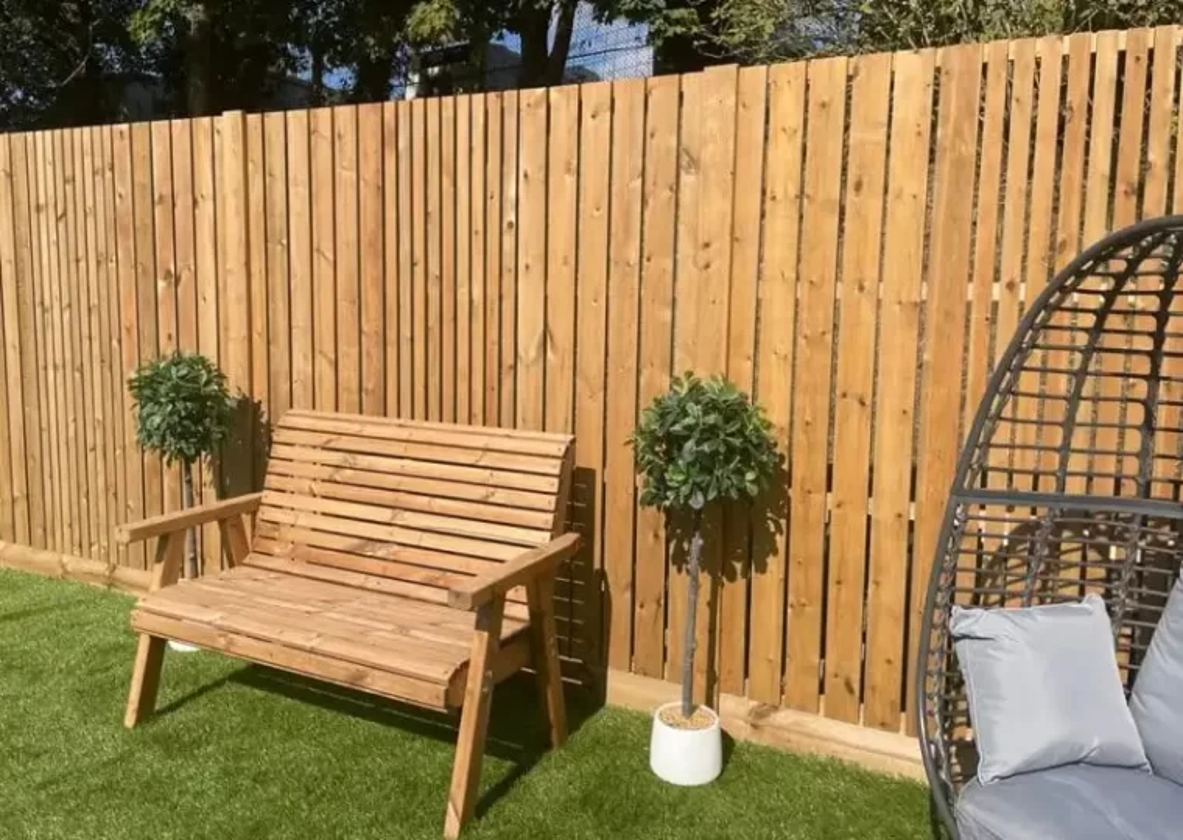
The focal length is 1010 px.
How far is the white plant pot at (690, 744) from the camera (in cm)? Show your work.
Opposite edges: (680, 702), (681, 786)
Actual size ~ 25.9 cm
Size in the image = sqrt((681 - 680)**2 + (786 - 702)**2) = 84 px
Depth = focal length * actual size / size in the image = 1010 * 25.9 / 84 = 311.4 cm
